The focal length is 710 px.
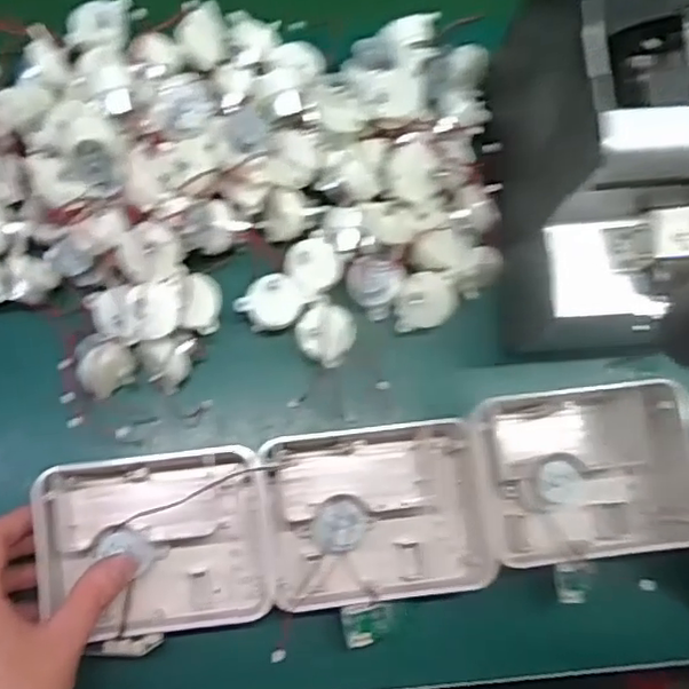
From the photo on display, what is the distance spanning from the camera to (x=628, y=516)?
1.457 feet

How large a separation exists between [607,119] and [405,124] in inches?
5.24

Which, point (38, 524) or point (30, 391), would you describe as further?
point (30, 391)

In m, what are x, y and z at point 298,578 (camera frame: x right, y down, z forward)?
(-0.028, 0.138, 0.403)

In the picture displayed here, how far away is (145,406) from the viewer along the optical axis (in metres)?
0.433

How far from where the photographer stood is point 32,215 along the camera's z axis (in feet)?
1.391

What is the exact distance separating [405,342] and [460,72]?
6.78 inches

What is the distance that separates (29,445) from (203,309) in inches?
5.85

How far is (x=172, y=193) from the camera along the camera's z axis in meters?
0.422

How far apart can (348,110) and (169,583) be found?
305mm

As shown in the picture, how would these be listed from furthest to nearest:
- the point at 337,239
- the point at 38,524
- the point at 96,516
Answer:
1. the point at 337,239
2. the point at 96,516
3. the point at 38,524

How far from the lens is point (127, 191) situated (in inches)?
15.79

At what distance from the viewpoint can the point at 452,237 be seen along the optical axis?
0.449 meters

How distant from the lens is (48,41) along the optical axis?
0.456 m

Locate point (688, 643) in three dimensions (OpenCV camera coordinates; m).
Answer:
(0.210, 0.187, 0.447)

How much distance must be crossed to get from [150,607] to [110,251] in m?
0.209

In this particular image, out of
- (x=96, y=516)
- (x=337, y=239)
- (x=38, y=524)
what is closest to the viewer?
(x=38, y=524)

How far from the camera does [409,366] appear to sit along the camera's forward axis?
46.1 centimetres

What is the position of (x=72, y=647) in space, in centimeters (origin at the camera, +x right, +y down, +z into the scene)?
(-13.8, 15.4, 32.9)

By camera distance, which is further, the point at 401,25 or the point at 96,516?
the point at 401,25

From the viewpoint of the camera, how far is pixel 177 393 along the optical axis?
439 mm

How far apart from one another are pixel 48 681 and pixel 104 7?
16.13 inches
